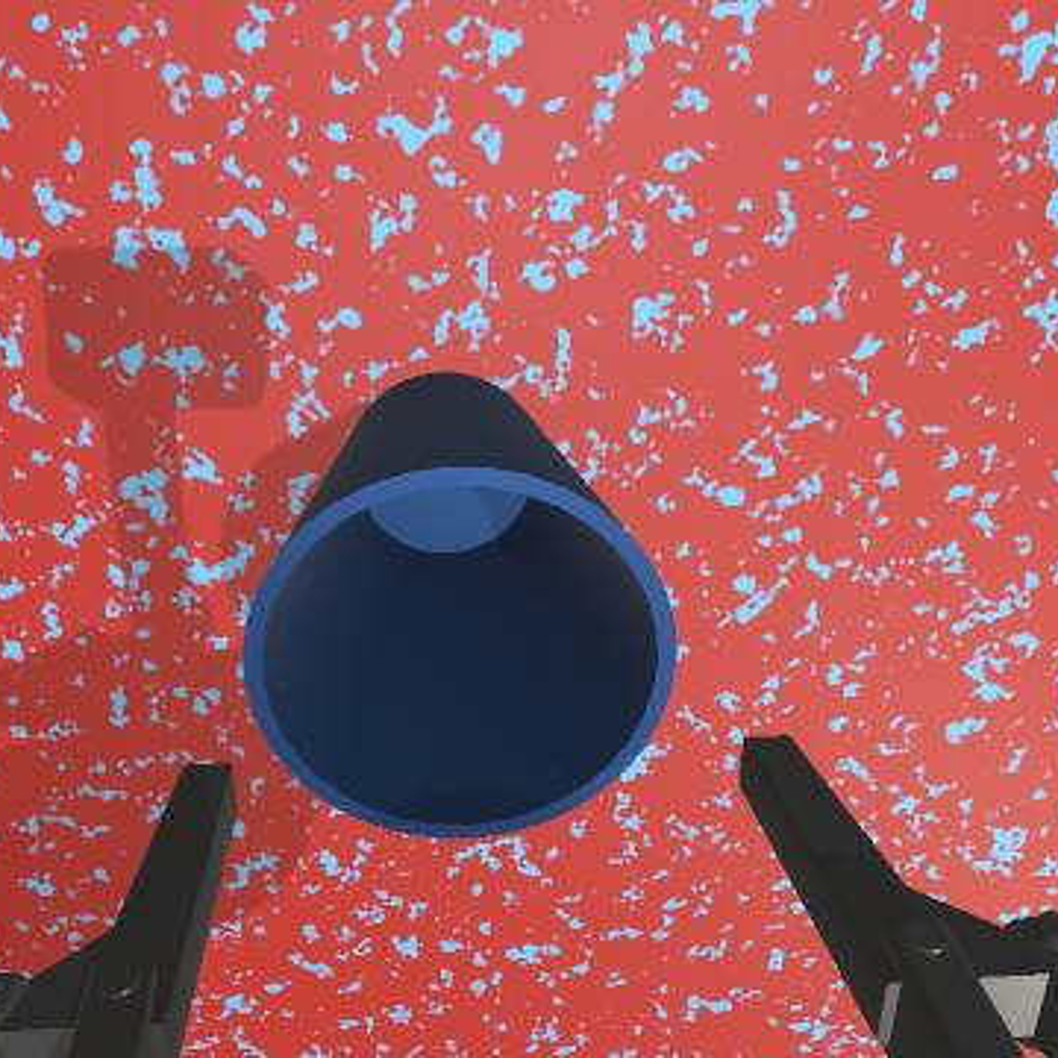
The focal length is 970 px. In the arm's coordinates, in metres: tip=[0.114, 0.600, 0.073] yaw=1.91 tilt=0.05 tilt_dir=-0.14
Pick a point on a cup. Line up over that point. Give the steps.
Cup: at (456, 624)
Going straight down, the gripper lands at: (461, 516)
Offset right in the image ~ -0.003 m
Offset up in the image ~ -0.014 m
Image right, in the arm's axes = (cos(yaw), sin(yaw)) = (cos(1.91), sin(1.91)) = (-0.333, 0.943)
Image up, in the arm's axes = (-sin(yaw), cos(yaw)) = (-0.943, -0.333)
Move = offset right * image right + offset up * image up = -0.003 * (-0.333, 0.943) + (-0.014) * (-0.943, -0.333) = (0.014, 0.002) m
Target = tip + move = (0.114, 0.600) + (0.014, 0.002) = (0.128, 0.602) m
Length of the move = sqrt(0.014**2 + 0.002**2) = 0.014 m
Lined up before moving (within 0.02 m)? 0.014 < 0.02, so yes
